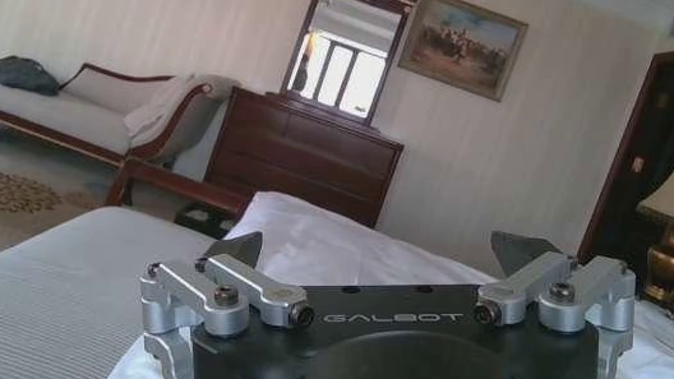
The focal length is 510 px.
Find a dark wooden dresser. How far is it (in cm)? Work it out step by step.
Location: (278, 144)
Edges: (221, 131), (387, 186)
Size in pixels = sqrt((387 - 221)^2 + (186 - 131)^2) = 175 px
Physical size ≈ 113.3 cm
Depth = focal length * physical size / size in pixels = 510 * 113.3 / 175 = 330.2 cm
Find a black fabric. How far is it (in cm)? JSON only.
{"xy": [14, 72], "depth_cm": 318.8}
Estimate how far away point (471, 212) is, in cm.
375.4
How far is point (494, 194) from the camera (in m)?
3.751
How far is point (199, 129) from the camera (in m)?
3.372
